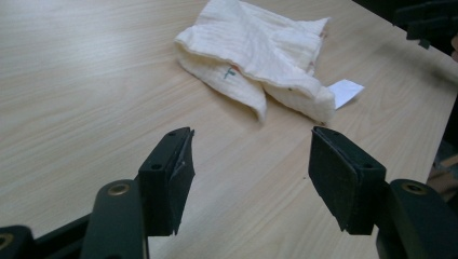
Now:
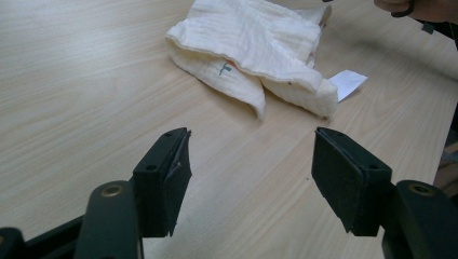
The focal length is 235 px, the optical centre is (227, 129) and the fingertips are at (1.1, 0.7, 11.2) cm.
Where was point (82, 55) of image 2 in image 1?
[95, 55]
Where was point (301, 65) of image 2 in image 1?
[302, 73]
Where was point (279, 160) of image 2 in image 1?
[277, 160]
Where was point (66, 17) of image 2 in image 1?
[81, 19]
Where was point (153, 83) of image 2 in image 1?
[161, 84]
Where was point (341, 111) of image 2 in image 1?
[338, 118]
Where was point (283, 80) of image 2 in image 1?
[284, 86]
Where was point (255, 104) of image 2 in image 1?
[257, 107]
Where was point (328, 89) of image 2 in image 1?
[326, 96]
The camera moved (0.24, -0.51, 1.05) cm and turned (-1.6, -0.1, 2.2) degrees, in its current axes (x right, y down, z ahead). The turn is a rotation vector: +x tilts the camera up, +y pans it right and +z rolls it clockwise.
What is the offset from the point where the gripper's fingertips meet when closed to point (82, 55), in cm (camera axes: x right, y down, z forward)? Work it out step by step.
Match in image 1: (95, 55)
Lens distortion: small
Corrected for the turn = (95, 55) rotated by (1.6, 0.1, -2.2) degrees = (91, 53)
Parallax in x = 91 - 82 = 9 px, too small to triangulate
Depth ≈ 20.5 cm
Right of the camera ≈ -12.8 cm
Down from the camera ≈ -6.5 cm
From the fingertips = (right, down, depth) - fingertips = (-12.8, -6.5, 20.5) - (1.1, 0.7, 11.2) = (-13.9, -7.2, 9.3) cm
Between the fingers? no
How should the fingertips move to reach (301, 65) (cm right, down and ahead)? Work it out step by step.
Match in image 1: (302, 73)
Lens distortion: small
Corrected for the turn = (302, 73) rotated by (1.6, 0.1, -2.2) degrees = (301, 63)
Parallax in y = 63 - 65 = -2 px, too small to triangulate
Depth ≈ 22.8 cm
Right of the camera = (x - centre x) * depth / focal length = (301 - 227) * 22.8 / 235 = 7.2 cm
Down from the camera = (y - centre y) * depth / focal length = (65 - 129) * 22.8 / 235 = -6.2 cm
From the fingertips = (right, down, depth) - fingertips = (7.2, -6.2, 22.8) - (1.1, 0.7, 11.2) = (6.1, -6.9, 11.6) cm
Between the fingers? no
